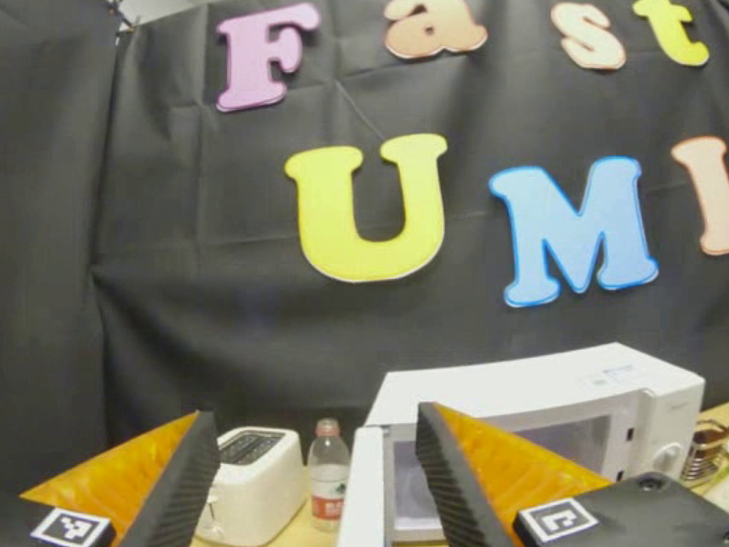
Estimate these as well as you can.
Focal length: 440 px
The point at 121,325 sits 908mm from the camera.
The distance from the point at 184,263 to the point at 604,124 is 1030mm.
Going straight from the point at 121,325 to the point at 182,180 covers 427mm.
Measured from the camera, the point at 235,357 is 881mm away.
